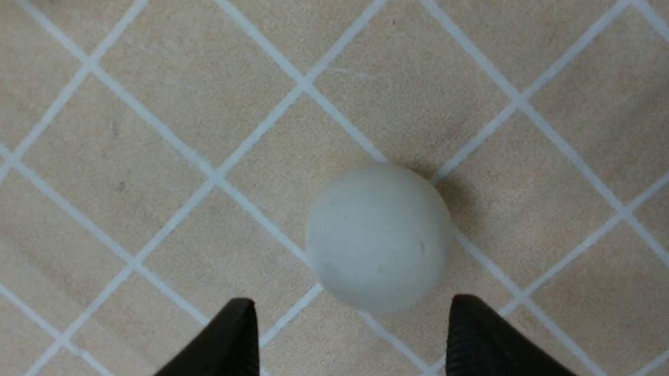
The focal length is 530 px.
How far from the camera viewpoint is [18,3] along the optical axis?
0.15m

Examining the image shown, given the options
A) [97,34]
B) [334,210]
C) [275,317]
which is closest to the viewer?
[334,210]

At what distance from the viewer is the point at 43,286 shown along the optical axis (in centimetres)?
17.3

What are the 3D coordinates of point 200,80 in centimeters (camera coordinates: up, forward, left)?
(3.1, 15.5, 3.8)

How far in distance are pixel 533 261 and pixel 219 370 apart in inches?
4.43

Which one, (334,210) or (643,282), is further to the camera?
(643,282)

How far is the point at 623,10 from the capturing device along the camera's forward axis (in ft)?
0.48

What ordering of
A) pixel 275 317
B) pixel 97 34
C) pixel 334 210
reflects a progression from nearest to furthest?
pixel 334 210 < pixel 97 34 < pixel 275 317

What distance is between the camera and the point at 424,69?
15.2 cm

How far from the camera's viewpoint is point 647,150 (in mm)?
156

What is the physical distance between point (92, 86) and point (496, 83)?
11.6cm

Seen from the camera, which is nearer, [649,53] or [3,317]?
[649,53]

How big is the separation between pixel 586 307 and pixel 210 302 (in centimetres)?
11.9

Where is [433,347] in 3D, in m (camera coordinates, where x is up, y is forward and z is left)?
(-0.052, 0.175, -0.033)

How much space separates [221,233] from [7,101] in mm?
73

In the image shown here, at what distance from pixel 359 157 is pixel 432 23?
0.139ft

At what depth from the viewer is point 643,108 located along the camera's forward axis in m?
0.15

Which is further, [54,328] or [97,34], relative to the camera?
[54,328]

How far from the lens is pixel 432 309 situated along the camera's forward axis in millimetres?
171

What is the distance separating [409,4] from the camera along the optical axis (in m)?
0.15

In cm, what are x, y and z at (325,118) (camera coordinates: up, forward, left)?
(2.0, 15.6, 0.3)

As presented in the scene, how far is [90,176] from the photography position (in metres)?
0.16

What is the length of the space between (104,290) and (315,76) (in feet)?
0.32
